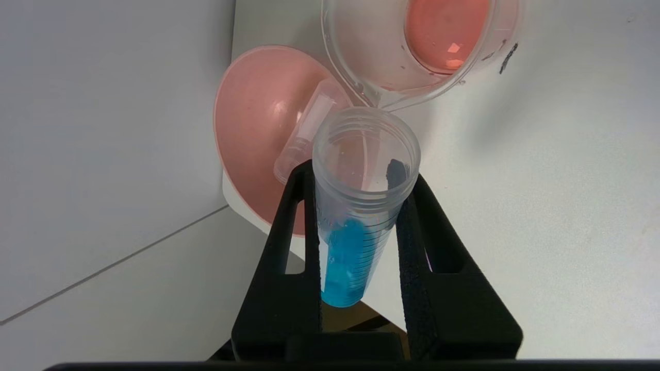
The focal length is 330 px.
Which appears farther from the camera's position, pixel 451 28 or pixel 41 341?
pixel 41 341

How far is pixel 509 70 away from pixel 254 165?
220 mm

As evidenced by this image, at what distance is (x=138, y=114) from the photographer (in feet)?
0.97

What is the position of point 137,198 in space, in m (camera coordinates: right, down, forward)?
(-0.192, 0.016, 0.337)

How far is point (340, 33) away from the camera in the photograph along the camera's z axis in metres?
0.17

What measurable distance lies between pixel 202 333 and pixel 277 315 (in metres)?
0.62

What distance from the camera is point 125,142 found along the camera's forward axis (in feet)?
0.98

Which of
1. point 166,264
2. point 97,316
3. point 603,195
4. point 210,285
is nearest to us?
point 603,195

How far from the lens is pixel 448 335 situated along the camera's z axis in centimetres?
6.4

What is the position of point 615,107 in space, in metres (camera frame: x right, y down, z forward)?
(0.174, -0.046, 0.198)

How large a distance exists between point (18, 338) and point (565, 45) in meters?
0.49

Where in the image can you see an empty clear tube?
(304,135)

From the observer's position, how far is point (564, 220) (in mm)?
235

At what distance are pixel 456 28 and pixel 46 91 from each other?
287 millimetres

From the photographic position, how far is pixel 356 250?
122mm

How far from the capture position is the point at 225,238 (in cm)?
51.3

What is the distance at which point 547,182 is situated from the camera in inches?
9.17

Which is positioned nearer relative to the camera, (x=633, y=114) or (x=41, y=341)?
(x=633, y=114)
